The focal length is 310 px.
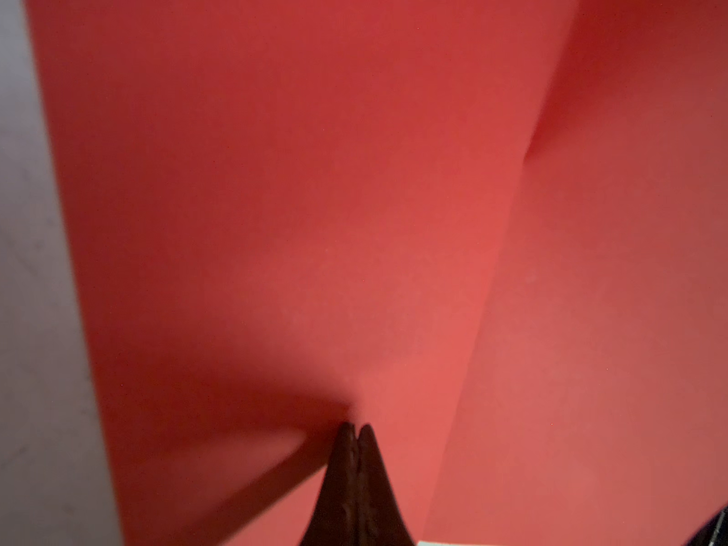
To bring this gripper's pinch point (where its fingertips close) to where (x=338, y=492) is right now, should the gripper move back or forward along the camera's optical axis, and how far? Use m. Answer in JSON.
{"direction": "back", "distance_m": 0.028}

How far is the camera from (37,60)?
41 millimetres

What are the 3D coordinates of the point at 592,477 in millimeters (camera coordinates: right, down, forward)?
(98, 82, 136)

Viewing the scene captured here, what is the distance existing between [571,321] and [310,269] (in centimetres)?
9.3

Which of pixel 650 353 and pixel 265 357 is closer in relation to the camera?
pixel 265 357

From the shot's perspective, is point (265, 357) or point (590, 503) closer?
point (265, 357)

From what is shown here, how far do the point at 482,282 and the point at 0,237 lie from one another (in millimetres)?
113

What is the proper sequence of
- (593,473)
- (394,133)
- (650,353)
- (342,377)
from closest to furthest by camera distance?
(394,133)
(342,377)
(650,353)
(593,473)

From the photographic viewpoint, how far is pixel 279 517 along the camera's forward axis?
0.299 ft

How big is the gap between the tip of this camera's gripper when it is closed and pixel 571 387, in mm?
86

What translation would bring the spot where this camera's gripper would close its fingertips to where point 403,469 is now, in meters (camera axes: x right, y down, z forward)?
(0.019, 0.022, 0.025)

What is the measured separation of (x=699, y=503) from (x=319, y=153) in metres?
0.205

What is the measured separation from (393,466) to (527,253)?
0.087 m

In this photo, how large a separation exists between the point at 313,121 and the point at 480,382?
0.108 metres

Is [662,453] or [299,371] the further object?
[662,453]

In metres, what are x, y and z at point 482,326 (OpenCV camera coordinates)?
(0.043, 0.018, 0.113)

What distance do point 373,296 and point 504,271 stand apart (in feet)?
0.161

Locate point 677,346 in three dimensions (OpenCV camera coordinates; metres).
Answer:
(0.108, 0.024, 0.110)

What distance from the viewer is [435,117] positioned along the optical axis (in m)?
0.072

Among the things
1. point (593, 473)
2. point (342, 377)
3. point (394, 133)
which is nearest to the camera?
point (394, 133)

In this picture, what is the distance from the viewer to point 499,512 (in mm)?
147

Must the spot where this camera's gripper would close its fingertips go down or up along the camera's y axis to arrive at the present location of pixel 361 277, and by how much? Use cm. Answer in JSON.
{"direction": "up", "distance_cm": 4.8}

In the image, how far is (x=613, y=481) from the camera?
13.7 cm

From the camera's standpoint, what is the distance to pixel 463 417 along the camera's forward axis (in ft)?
0.423

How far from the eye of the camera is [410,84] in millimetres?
66

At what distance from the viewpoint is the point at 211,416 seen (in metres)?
0.069

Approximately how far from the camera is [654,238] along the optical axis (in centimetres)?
9.5
